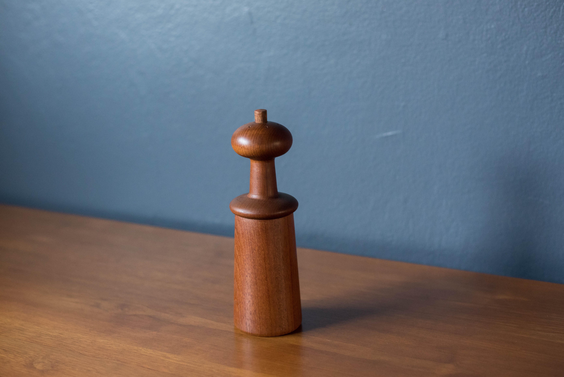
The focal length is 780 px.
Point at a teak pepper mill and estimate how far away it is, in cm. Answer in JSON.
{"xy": [264, 236], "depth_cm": 68.1}
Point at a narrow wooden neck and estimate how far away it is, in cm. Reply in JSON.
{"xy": [263, 179], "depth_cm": 68.6}
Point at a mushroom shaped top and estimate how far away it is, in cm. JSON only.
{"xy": [261, 139], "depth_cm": 66.6}
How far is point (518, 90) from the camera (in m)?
0.780
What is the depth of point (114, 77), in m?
0.984
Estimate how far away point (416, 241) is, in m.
0.867
